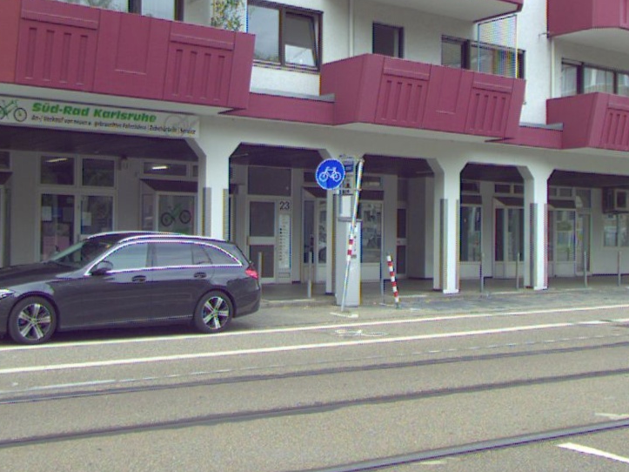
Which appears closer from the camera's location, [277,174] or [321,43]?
[321,43]

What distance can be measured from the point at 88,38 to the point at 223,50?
2.54m

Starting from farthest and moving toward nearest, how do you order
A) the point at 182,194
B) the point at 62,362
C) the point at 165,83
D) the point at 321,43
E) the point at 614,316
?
the point at 182,194, the point at 321,43, the point at 614,316, the point at 165,83, the point at 62,362

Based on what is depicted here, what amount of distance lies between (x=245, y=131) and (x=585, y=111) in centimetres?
917

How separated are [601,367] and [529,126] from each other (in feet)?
41.8

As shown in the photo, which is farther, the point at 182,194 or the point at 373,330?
the point at 182,194

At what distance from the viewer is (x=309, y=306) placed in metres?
15.8

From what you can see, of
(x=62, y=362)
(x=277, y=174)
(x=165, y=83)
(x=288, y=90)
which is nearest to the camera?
(x=62, y=362)

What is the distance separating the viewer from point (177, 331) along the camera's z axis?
12.4 meters

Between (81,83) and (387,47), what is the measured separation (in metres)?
9.04

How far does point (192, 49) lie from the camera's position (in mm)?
14429

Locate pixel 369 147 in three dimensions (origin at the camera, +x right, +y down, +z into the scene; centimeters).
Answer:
(118, -187, 1910)

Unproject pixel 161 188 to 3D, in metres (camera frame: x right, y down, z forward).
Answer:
(-3.60, -1.08, 19.80)

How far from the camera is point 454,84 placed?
18397mm

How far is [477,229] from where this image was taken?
26.9 meters

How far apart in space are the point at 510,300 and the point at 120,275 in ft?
29.9

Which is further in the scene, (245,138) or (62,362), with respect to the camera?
(245,138)

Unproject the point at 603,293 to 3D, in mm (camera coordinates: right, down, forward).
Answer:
(6555, 1257, 20424)

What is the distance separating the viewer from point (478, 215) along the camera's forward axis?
26974mm

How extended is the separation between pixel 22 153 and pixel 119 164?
2337 mm

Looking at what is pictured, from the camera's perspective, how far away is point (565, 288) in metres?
21.2

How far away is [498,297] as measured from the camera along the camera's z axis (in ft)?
61.4

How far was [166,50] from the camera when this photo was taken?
46.3 feet
